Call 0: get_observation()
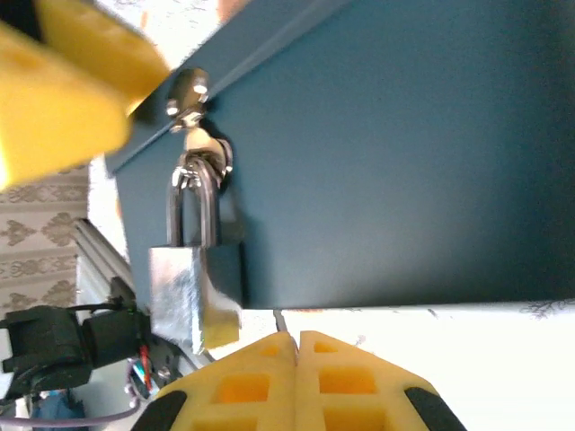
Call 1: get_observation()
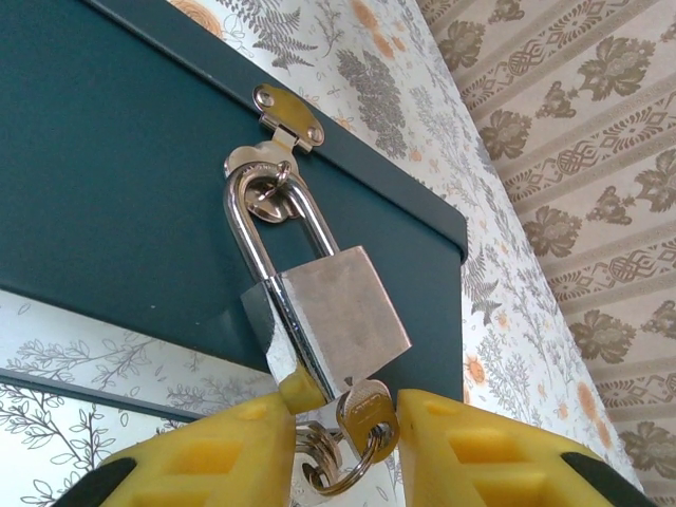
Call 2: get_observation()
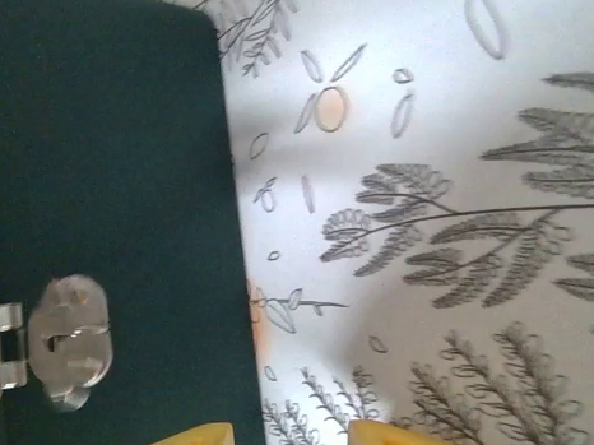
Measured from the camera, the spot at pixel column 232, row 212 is 12.8 cm away.
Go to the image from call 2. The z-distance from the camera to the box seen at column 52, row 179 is 9.7 cm.
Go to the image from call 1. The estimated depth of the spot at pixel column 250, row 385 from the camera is 21.3 cm.
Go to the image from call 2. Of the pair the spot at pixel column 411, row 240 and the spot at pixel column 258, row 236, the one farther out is the spot at pixel column 258, row 236.
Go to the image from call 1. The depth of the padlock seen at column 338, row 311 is 8.2 cm.
